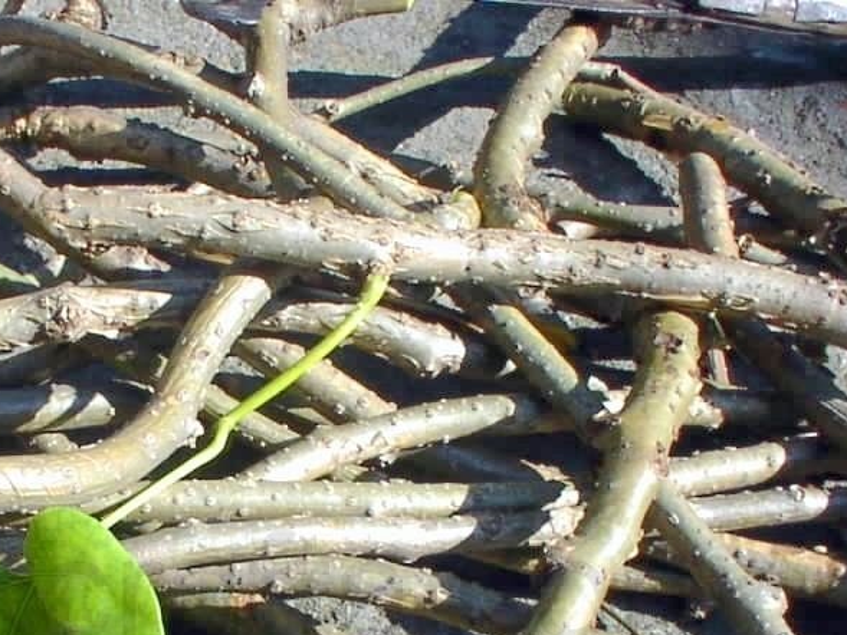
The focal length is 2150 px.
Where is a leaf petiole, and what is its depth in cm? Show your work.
Pixel: (261, 397)
Opposite edges: (108, 526), (387, 286)
Span in the image = √((387 - 108)² + (526 - 286)²) = 368 px
Physical span ≈ 9.9 cm
Distance from the camera = focal length · physical span / span in the image = 2150 · 9.9 / 368 = 57.8 cm
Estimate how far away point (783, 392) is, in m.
0.640
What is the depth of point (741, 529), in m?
0.626
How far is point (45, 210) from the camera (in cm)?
59.2
